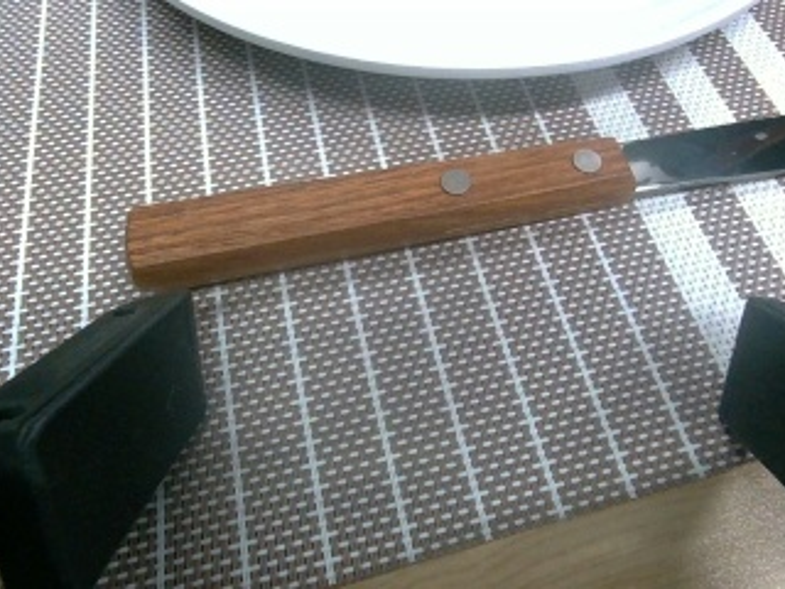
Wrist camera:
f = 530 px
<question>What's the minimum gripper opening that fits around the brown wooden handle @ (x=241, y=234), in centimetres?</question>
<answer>1.5 centimetres.</answer>
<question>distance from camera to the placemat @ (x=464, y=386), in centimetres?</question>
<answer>9.8 centimetres.</answer>
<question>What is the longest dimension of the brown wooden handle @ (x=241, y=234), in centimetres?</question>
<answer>9.7 centimetres.</answer>
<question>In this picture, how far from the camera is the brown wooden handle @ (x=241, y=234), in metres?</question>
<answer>0.098 metres.</answer>
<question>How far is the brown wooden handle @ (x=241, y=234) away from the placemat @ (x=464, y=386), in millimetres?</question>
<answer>50 millimetres.</answer>
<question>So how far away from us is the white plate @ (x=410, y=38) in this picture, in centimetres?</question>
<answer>13.2 centimetres.</answer>
